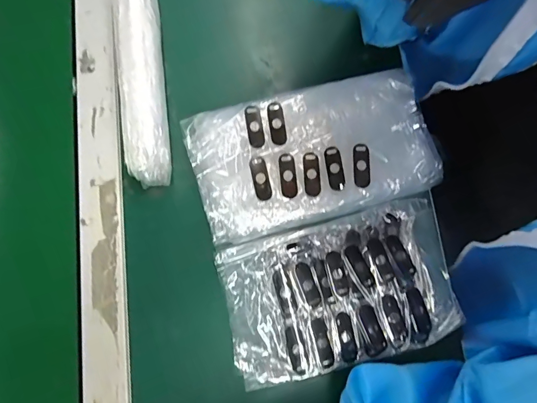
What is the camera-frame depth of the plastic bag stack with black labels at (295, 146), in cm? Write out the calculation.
Opposite edges: (197, 184), (424, 121)
Physical size across the line of sight ≈ 22.1 cm
Size in the image = sqrt((424 - 197)^2 + (184 - 121)^2) = 236 px
Focal length ≈ 390 px
Depth = focal length * physical size / size in the image = 390 * 22.1 / 236 = 36.5 cm
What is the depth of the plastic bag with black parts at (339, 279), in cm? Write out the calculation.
Opposite edges: (229, 323), (446, 264)
Physical size across the line of sight ≈ 20.3 cm
Size in the image = sqrt((446 - 229)^2 + (323 - 264)^2) = 225 px
Depth = focal length * physical size / size in the image = 390 * 20.3 / 225 = 35.2 cm
